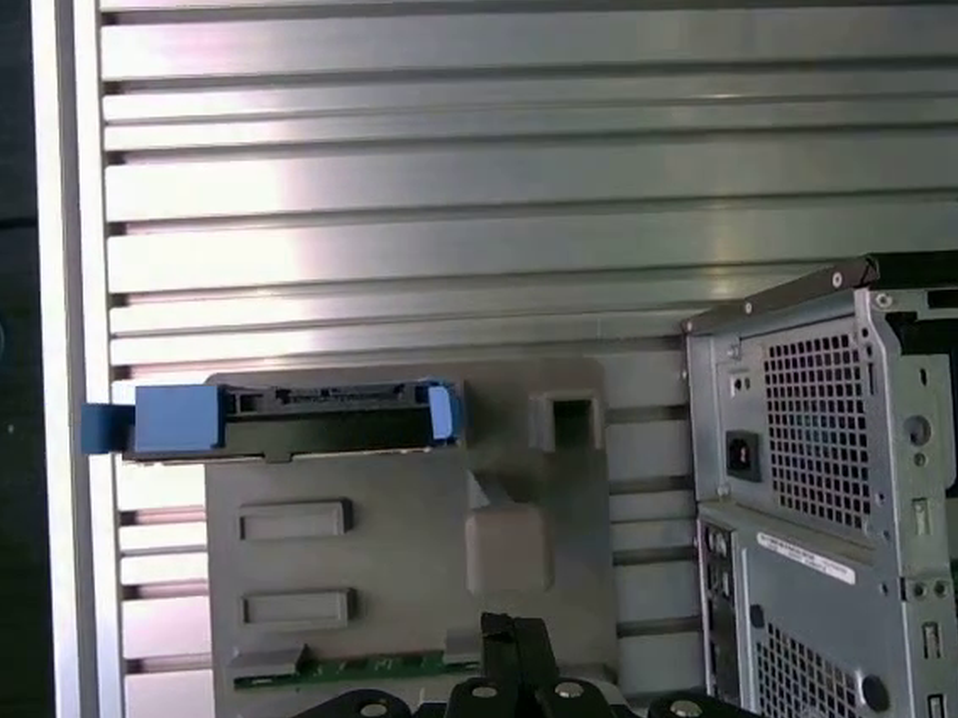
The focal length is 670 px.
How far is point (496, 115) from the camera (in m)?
0.378
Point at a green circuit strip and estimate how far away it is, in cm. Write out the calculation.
Position in the image: (412, 664)
Opposite edges: (237, 678), (444, 663)
Size in pixels = sqrt((444 - 237)^2 + (678 - 663)^2) = 208 px
Physical size: about 10.4 cm
Depth = focal length * physical size / size in pixels = 670 * 10.4 / 208 = 33.5 cm
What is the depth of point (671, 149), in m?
0.383
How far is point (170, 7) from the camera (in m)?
0.372
